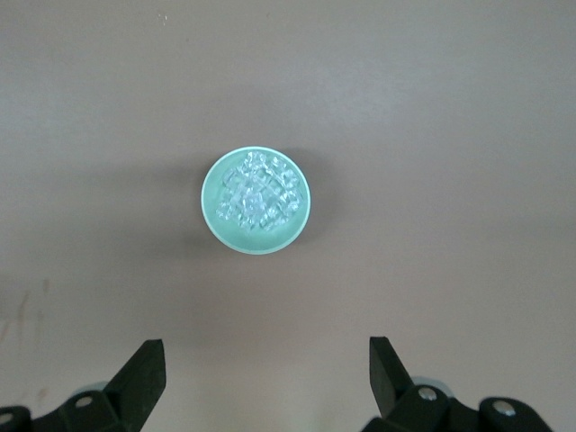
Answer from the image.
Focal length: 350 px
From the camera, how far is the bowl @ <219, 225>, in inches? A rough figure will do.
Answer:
Approximately 18 inches.
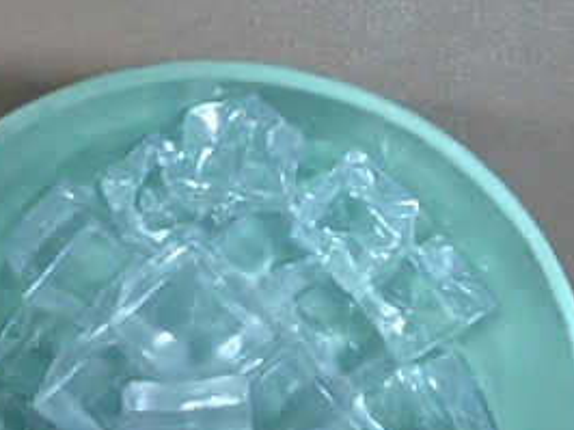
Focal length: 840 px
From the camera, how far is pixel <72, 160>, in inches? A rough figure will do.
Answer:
Approximately 6 inches.
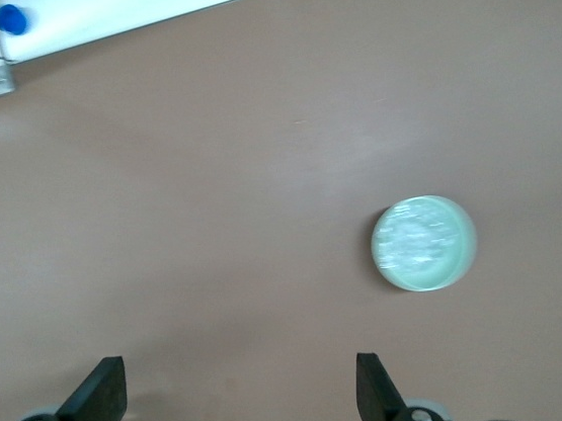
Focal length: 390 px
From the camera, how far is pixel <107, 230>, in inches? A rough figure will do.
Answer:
Approximately 23 inches.
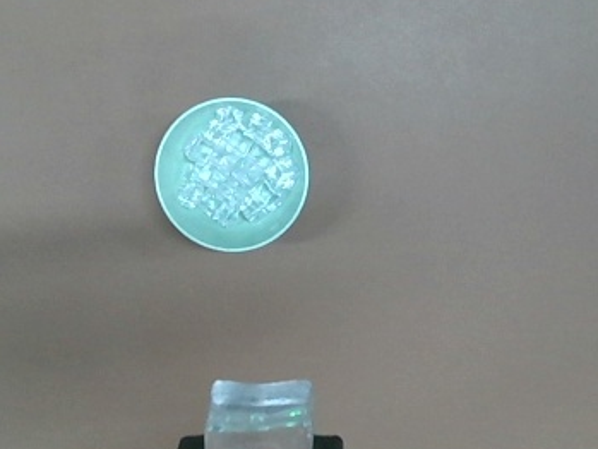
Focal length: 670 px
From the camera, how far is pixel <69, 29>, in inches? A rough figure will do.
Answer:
Approximately 24 inches.
